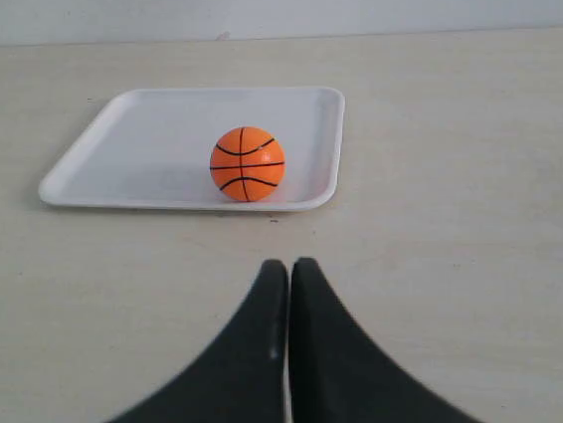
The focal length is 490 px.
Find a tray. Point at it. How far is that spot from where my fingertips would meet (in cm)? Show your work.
Where the fingertips would meet: at (290, 294), depth ≈ 12.0 cm
Tray: at (134, 144), depth ≈ 49.2 cm
Ahead = object depth - fingertip depth = 49.2 - 12.0 = 37.2 cm
Right of the fingertips ≈ -15.8 cm
Down from the fingertips ≈ -5.1 cm
Total distance = √(ahead² + right² + down²) = √(37.2² + (-15.8)² + (-5.1)²) = 40.7 cm
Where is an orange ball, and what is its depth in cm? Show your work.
Position in the image: (246, 165)
Opposite edges: (248, 126), (248, 201)
Size in the image = 201 - 126 = 75 px
True size ≈ 5.9 cm
Depth = focal length · true size / size in the image = 490 · 5.9 / 75 = 38.5 cm
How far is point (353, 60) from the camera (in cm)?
59.4
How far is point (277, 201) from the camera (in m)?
0.403
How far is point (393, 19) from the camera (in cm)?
63.8
